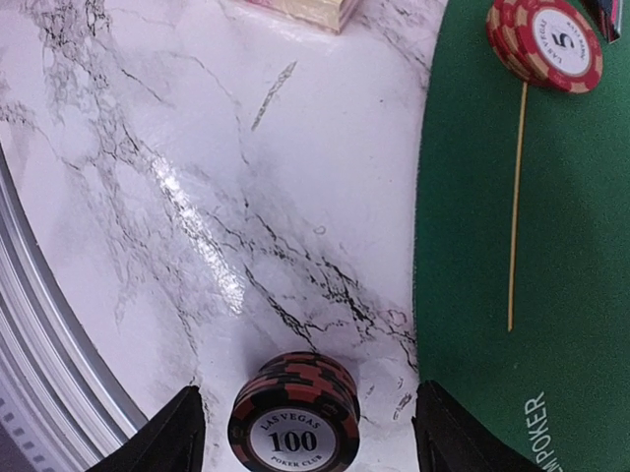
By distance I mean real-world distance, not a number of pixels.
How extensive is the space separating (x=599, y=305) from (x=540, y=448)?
0.07m

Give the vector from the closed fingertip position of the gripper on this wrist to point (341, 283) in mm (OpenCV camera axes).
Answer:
(10, -35, 20)

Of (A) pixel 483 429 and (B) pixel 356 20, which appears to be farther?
(B) pixel 356 20

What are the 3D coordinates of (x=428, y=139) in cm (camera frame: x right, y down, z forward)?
(4.0, -3.2, 10.6)

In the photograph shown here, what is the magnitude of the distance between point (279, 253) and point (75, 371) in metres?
0.12

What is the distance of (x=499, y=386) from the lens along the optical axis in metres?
0.11

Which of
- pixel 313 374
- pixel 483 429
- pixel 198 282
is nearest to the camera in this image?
pixel 483 429

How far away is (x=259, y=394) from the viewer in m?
0.09

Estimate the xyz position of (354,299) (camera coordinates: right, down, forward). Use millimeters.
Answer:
(16, 22, 113)

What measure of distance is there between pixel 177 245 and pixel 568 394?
0.18 meters

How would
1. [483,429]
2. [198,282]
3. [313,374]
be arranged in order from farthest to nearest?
[198,282]
[313,374]
[483,429]

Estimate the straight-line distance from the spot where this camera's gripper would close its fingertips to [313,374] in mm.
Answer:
10

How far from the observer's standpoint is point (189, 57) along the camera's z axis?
0.11 m

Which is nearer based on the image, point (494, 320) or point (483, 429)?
point (483, 429)

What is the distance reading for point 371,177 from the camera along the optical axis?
0.11m

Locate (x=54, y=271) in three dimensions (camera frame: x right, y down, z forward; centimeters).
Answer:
(-11.2, 1.7, 12.1)

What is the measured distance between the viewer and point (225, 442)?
0.400ft

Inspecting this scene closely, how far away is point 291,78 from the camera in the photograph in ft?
0.35

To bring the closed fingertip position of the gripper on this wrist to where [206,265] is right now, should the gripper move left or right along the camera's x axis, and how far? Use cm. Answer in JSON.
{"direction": "left", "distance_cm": 3.7}

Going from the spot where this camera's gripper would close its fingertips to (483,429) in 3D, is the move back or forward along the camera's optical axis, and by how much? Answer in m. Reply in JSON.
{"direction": "back", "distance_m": 0.029}

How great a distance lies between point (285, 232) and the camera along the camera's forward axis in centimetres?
11.3

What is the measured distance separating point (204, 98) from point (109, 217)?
0.06 metres

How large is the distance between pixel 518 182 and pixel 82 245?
0.17 m

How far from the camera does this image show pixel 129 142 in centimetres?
11.4

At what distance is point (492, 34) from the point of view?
0.10m

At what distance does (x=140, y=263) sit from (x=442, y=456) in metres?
0.12

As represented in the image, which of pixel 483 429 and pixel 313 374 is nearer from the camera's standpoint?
pixel 483 429
